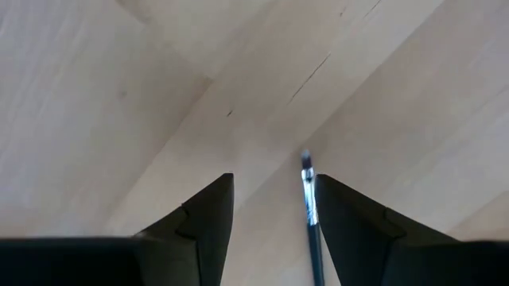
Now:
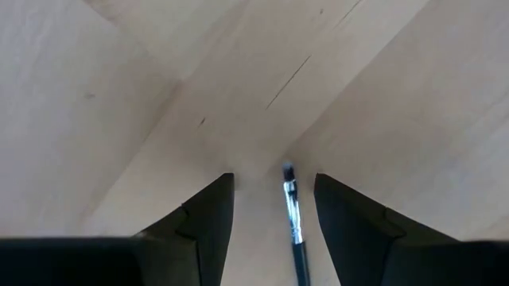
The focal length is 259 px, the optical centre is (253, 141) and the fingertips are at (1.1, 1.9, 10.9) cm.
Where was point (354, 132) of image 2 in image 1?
[367, 124]
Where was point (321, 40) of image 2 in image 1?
[340, 39]
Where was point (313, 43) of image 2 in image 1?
[333, 42]
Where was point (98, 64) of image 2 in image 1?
[130, 63]
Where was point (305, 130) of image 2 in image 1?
[323, 123]
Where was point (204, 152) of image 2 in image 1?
[228, 142]
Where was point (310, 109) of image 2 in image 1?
[328, 103]
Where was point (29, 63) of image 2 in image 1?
[65, 63]
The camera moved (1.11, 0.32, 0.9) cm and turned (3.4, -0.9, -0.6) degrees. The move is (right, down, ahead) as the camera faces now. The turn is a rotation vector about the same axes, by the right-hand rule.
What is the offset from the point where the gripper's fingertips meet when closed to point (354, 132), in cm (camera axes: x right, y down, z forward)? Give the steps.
In image 1: (367, 124)
Lens distortion: small
Without the rotation = (367, 124) rotated by (-3.4, 0.9, 0.6) degrees = (372, 141)
Parallax in x = 372 - 354 = 18 px
Pixels from centre = 372 - 253 = 119 px
Depth = (focal length * move right - pixels from centre * move ahead) / parallax = (259 * 1.11 - 119 * 0.9) / 18 = (287.49 - 107.1) / 18 = 180.39 / 18 = 10.0 cm
Right of the camera = (x - centre x) * depth / focal length = (354 - 253) * 10.0 / 259 = 3.9 cm
Down from the camera = (y - centre y) * depth / focal length = (132 - 141) * 10.0 / 259 = -0.3 cm
Offset = (right, down, depth) - fingertips = (3.9, -0.3, 10.0) - (1.1, 1.9, 10.9) = (2.8, -2.2, -0.9) cm
If I closed now, would that point be between the fingertips? no
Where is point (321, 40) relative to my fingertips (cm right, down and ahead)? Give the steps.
In image 1: (340, 39)
Lens distortion: small
Without the rotation = (340, 39) rotated by (-3.4, 0.9, 0.6) degrees = (344, 57)
Parallax in x = 344 - 321 = 23 px
Pixels from centre = 344 - 253 = 91 px
Depth = (focal length * move right - pixels from centre * move ahead) / parallax = (259 * 1.11 - 91 * 0.9) / 23 = (287.49 - 81.9) / 23 = 205.59 / 23 = 8.9 cm
Right of the camera = (x - centre x) * depth / focal length = (321 - 253) * 8.9 / 259 = 2.3 cm
Down from the camera = (y - centre y) * depth / focal length = (40 - 141) * 8.9 / 259 = -3.5 cm
Offset = (right, down, depth) - fingertips = (2.3, -3.5, 8.9) - (1.1, 1.9, 10.9) = (1.2, -5.4, -2.0) cm
If I closed now, would that point be between the fingertips? no
